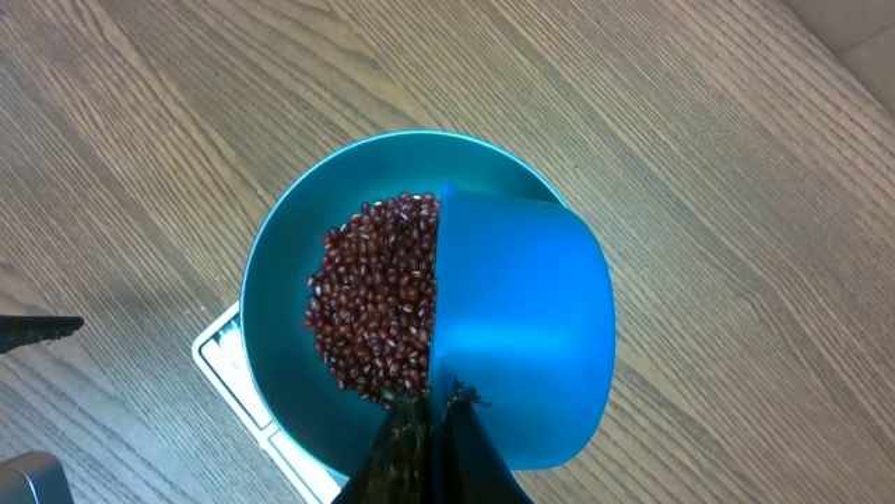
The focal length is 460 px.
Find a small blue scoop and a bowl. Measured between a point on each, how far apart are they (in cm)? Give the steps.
Small blue scoop: pixel (523, 343), depth ≈ 9.6 cm
Bowl: pixel (399, 161), depth ≈ 23.7 cm
Offset in the image plane ≈ 7.7 cm
Depth offset = 23.7 - 9.6 = 14.1 cm
Distance = sqrt(offset in the image plane^2 + depth offset^2) = sqrt(7.7^2 + 14.1^2) = 16.1 cm
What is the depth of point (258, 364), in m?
0.212
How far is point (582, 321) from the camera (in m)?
0.099
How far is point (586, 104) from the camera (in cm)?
32.2
